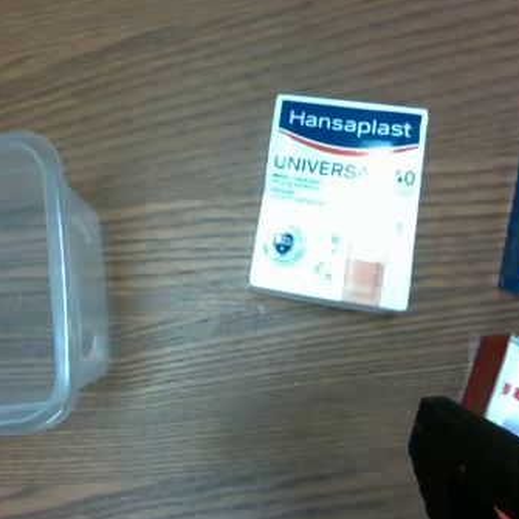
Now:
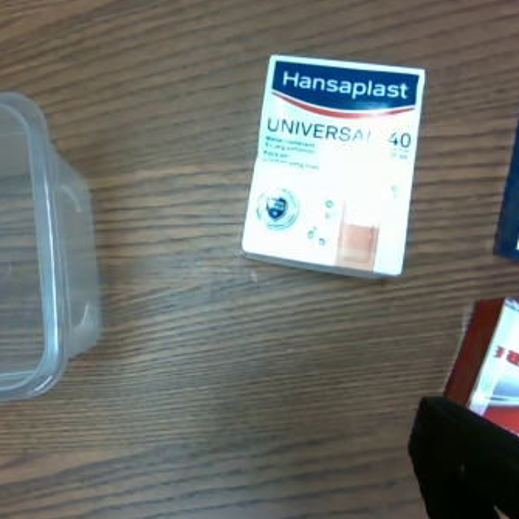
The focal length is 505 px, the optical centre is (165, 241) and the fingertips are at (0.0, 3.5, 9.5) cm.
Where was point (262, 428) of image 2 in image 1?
[269, 462]
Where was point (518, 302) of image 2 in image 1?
out of view
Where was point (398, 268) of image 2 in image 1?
[404, 303]
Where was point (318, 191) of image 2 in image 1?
[324, 227]
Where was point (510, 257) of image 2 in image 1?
[515, 294]
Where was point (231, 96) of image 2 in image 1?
[238, 132]
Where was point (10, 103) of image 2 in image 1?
[25, 140]
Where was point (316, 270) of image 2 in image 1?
[323, 304]
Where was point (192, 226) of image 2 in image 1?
[201, 259]
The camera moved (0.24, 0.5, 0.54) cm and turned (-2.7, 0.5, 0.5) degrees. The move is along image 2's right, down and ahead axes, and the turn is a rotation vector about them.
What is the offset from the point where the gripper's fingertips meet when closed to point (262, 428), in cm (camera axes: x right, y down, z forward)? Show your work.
In image 1: (269, 462)
Lens distortion: small
Without the rotation = (269, 462) rotated by (2.7, -0.5, -0.5) degrees = (264, 433)
Parallax in y = 433 − 428 = 5 px, too small to triangulate
Depth ≈ 28.2 cm
Right of the camera = (x − centre x) × depth / focal length = (262 − 165) × 28.2 / 505 = 5.4 cm
Down from the camera = (y − centre y) × depth / focal length = (428 − 241) × 28.2 / 505 = 10.4 cm
Offset = (right, down, depth) − fingertips = (5.4, 10.4, 28.2) − (0.0, 3.5, 9.5) = (5.4, 6.9, 18.7) cm
Between the fingers? no
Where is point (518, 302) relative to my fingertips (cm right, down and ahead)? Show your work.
In image 1: out of view, so can't triangulate
Depth ≈ 24.1 cm
Right of the camera ≈ 17.0 cm
Down from the camera ≈ 3.0 cm
Offset = (right, down, depth) − fingertips = (17.0, 3.0, 24.1) − (0.0, 3.5, 9.5) = (17.0, -0.5, 14.6) cm
Between the fingers? no
